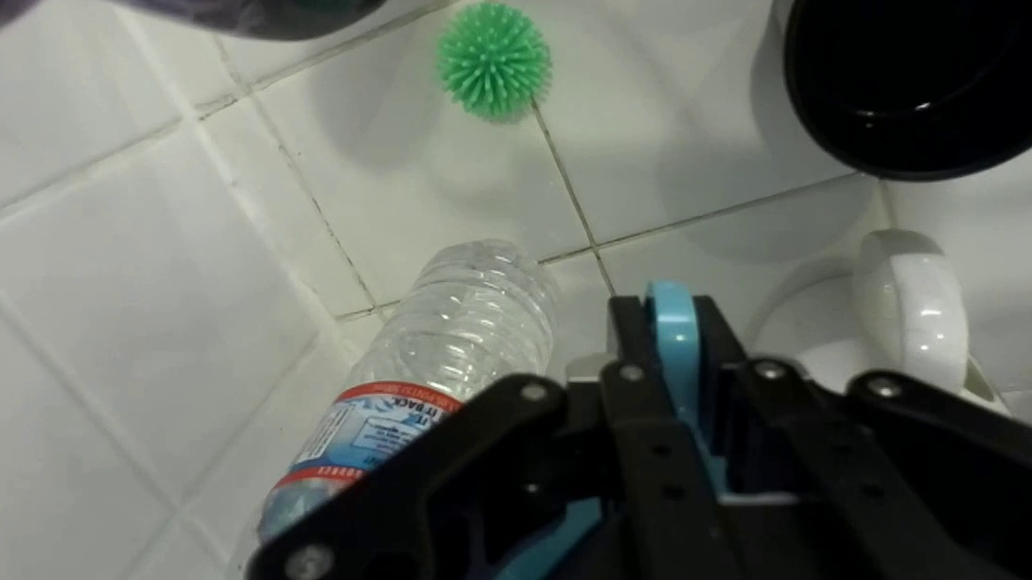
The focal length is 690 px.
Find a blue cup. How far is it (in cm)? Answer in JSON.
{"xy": [674, 340], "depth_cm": 14.9}
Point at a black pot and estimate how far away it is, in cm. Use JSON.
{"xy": [943, 46], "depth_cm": 21.7}
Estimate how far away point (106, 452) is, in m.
0.230
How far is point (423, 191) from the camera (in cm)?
29.6
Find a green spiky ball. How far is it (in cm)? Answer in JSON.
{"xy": [494, 59], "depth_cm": 23.1}
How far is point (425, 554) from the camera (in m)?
0.086
